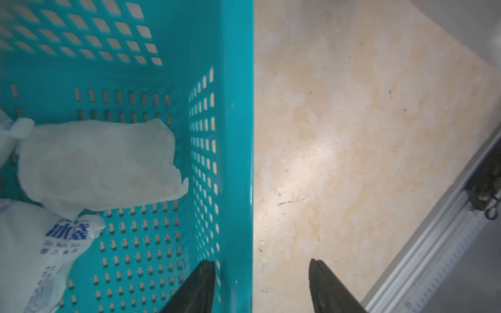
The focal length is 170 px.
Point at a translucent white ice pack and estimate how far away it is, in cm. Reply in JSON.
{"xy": [94, 162], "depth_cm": 11.8}
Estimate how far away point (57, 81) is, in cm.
11.9
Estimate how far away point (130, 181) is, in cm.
12.4
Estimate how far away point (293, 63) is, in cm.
17.6
